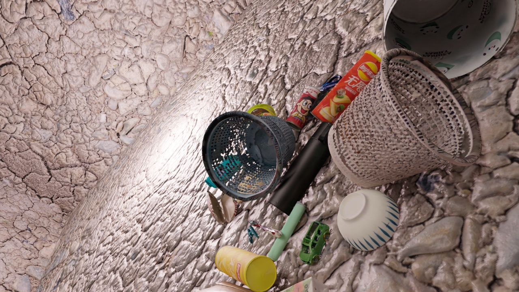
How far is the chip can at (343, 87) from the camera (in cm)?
96.5
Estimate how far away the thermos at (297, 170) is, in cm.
90.3
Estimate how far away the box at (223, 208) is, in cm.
112.6
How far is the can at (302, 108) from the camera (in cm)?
110.5
